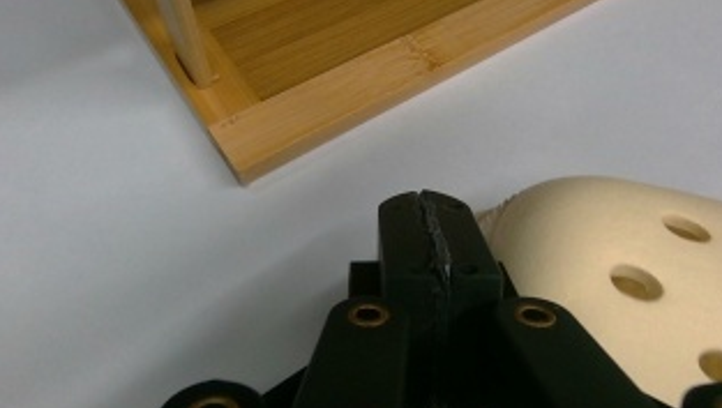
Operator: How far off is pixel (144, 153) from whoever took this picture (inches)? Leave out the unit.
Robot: 6.5
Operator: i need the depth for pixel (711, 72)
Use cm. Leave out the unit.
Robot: 20.2
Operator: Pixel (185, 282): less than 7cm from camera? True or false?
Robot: false
